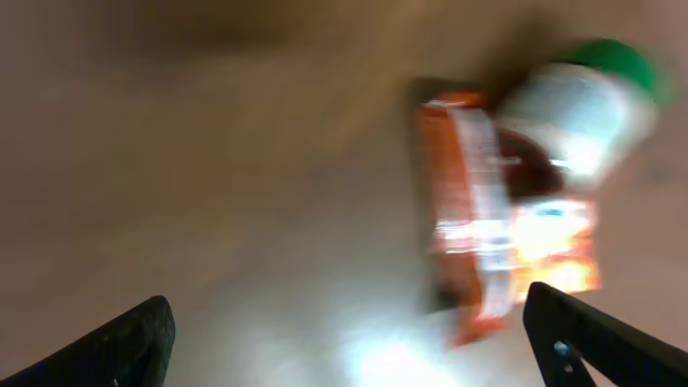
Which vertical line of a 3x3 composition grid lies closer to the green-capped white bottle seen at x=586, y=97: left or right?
Right
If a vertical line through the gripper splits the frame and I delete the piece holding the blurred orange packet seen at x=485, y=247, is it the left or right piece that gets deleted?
Right
